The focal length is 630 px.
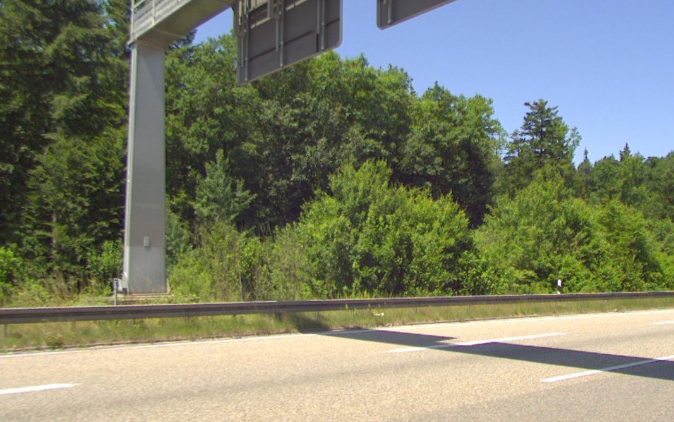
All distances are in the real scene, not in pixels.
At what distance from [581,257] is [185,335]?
83.4 feet

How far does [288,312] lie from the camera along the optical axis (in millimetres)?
16451

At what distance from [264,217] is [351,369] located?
37576 millimetres

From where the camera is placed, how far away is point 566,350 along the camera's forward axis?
39.3ft

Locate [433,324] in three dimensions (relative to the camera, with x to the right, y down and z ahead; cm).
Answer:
(283, 321, 1820)

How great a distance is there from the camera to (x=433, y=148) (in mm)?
57886

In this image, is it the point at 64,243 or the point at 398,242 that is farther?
the point at 64,243

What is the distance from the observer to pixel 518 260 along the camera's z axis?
102ft

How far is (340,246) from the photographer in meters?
24.2

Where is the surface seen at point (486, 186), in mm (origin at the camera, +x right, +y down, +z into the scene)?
(15187, -2373, 63704)

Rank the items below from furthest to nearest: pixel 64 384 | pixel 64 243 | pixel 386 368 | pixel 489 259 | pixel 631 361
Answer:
pixel 64 243
pixel 489 259
pixel 631 361
pixel 386 368
pixel 64 384

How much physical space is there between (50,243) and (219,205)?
10953mm

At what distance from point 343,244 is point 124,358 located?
14109mm

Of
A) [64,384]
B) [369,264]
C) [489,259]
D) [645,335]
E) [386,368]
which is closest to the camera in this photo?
[64,384]

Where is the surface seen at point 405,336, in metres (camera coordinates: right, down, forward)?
(1.63, 2.87, 14.74)

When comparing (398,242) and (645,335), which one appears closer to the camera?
(645,335)

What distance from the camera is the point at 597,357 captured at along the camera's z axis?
10871 millimetres

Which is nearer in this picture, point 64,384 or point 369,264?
point 64,384

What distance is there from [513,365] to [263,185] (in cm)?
4244

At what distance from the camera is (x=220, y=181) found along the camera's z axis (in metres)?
42.9

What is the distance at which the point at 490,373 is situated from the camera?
9.19 m

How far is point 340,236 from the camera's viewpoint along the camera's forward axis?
24.2m

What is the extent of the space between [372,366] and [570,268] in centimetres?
2414
